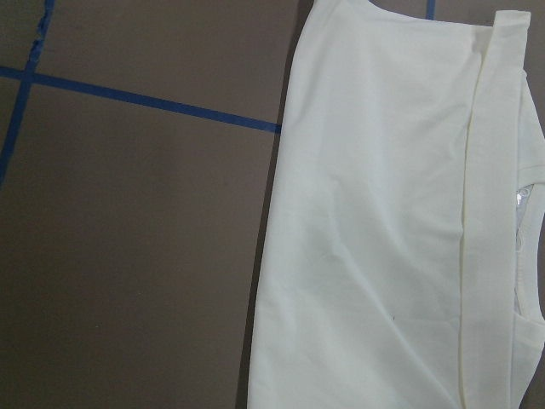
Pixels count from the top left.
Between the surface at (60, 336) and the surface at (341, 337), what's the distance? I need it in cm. 25.6
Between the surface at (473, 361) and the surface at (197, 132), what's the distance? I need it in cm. 36.1
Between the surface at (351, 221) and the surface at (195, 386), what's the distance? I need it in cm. 21.4
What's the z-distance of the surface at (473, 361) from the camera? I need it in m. 0.402
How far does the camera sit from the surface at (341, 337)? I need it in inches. 15.0
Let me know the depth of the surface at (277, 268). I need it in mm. 381
